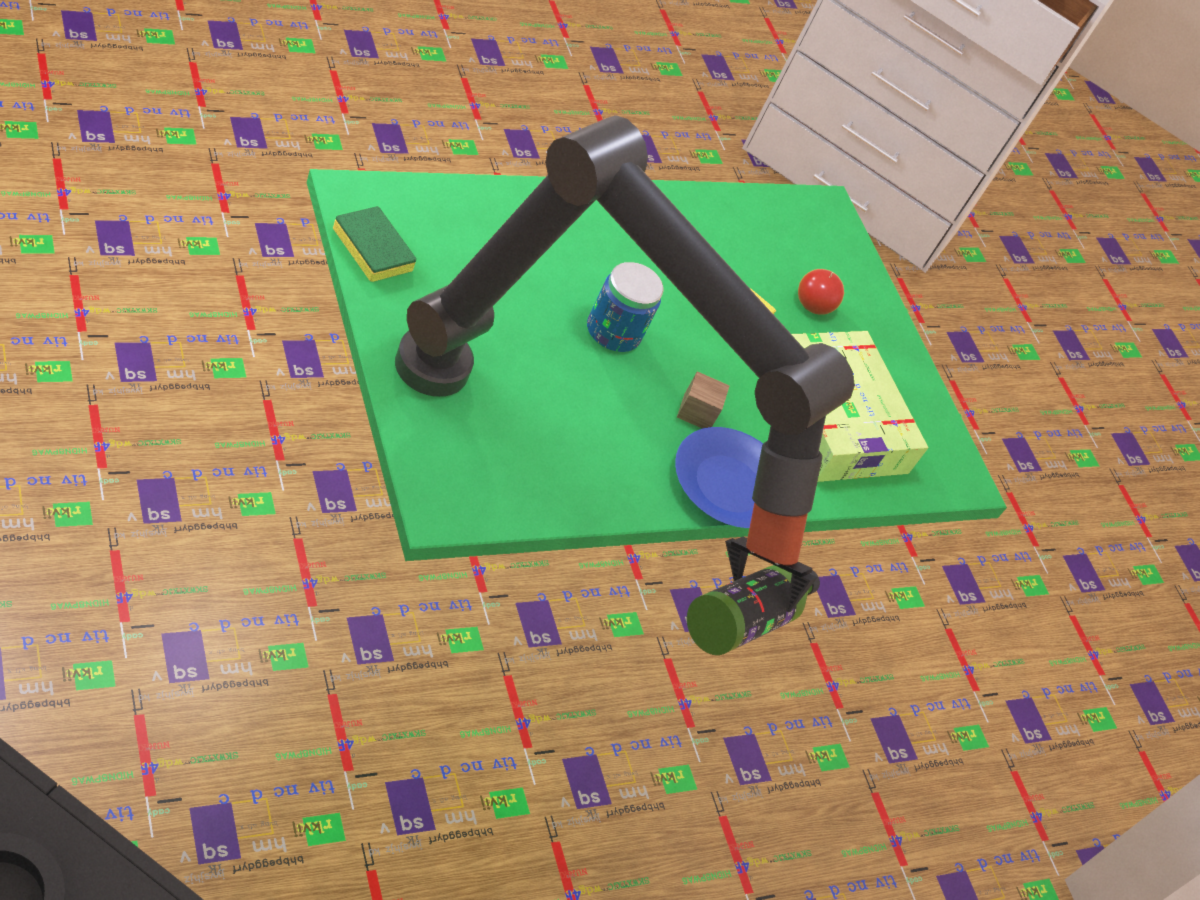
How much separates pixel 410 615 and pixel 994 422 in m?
1.522

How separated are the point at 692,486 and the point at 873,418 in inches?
11.48

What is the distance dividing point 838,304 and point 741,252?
0.171 meters

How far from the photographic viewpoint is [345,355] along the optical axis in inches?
126.44

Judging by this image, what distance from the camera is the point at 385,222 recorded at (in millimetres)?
2203

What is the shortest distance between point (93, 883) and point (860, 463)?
46.23 inches

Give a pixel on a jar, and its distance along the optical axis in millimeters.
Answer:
[625, 307], 2159 millimeters

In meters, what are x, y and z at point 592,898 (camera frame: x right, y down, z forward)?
(-0.012, 0.735, 2.667)

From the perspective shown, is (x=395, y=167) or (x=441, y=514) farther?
(x=395, y=167)

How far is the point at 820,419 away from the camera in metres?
1.746

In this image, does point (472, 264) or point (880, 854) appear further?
point (880, 854)

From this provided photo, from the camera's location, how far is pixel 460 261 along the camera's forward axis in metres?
2.238

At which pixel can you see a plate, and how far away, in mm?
[720,472], 2146 mm

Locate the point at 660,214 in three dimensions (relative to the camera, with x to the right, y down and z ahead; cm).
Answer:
(6.4, -24.8, 171.2)

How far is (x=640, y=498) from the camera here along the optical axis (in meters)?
2.079

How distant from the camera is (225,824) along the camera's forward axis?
254.6cm

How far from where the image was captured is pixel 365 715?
2.740 meters

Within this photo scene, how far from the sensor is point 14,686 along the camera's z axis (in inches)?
101.34
